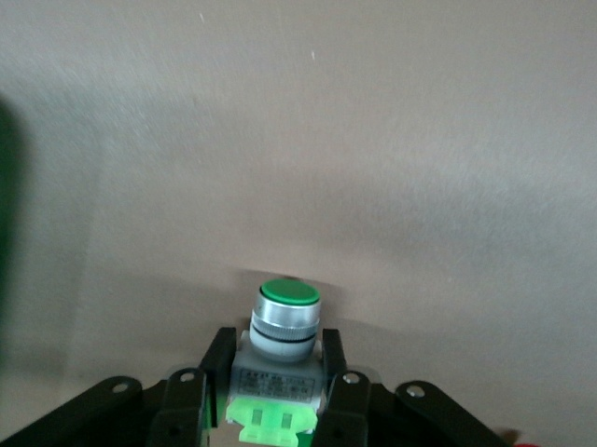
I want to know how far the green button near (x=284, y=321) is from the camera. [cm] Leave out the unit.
14.1

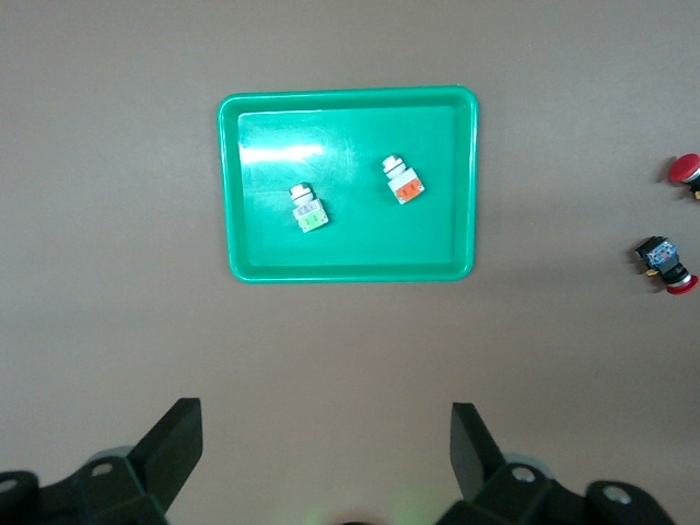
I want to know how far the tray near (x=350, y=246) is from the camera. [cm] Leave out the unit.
60.4

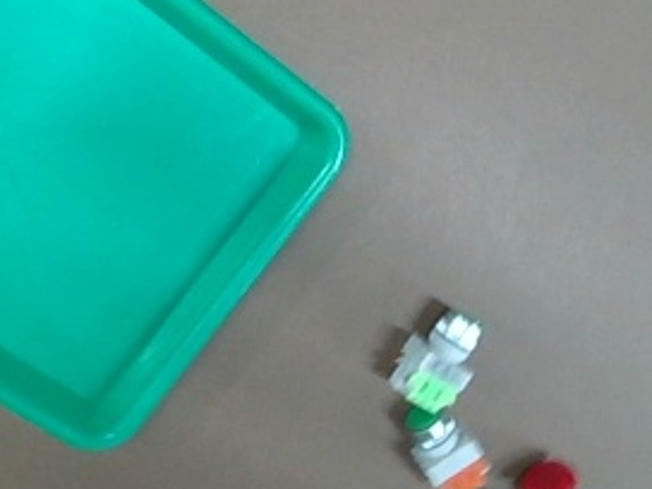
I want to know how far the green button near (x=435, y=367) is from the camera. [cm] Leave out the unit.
60.5

